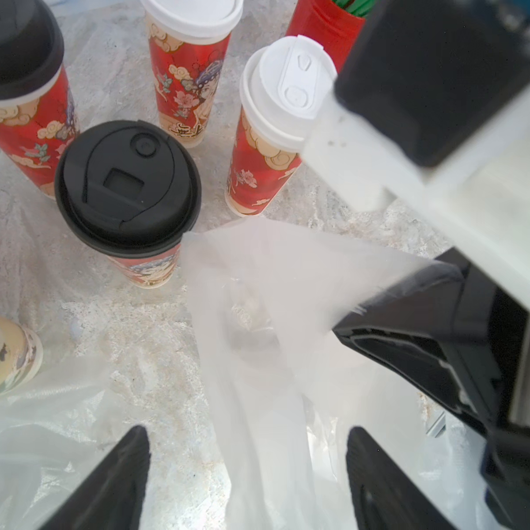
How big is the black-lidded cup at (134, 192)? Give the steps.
Physical span ≈ 8.1 cm
Endpoints: (91, 246), (176, 141)
Span in pixels = √((176 − 91)² + (246 − 141)²) = 135 px
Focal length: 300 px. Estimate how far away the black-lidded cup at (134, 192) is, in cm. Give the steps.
Depth = focal length × physical span / span in pixels = 300 × 8.1 / 135 = 18.0 cm
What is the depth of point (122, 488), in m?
0.074
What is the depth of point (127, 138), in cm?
18.5
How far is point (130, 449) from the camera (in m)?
0.081
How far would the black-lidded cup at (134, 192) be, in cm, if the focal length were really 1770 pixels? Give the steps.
Depth = focal length × physical span / span in pixels = 1770 × 8.1 / 135 = 106.2 cm
